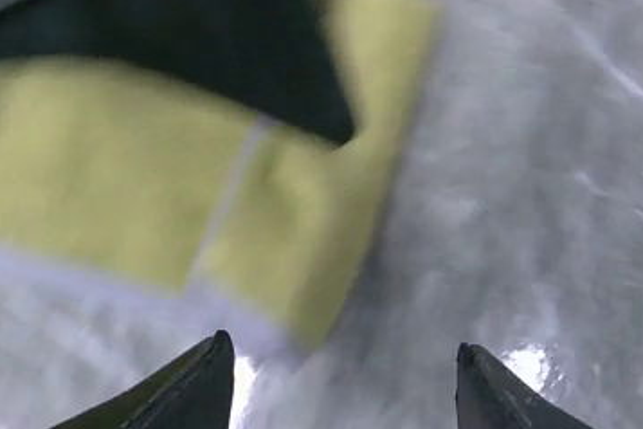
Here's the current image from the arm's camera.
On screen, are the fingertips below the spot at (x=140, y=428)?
No.
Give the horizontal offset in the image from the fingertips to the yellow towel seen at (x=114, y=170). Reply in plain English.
For the fingers to line up with the yellow towel seen at (x=114, y=170), the hand should shift 8.6 cm left.
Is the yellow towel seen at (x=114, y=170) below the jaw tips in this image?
No.
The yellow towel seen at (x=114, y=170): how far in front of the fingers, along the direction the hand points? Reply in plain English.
The gripper's remaining advance to be level with the yellow towel seen at (x=114, y=170) is 10.5 cm.
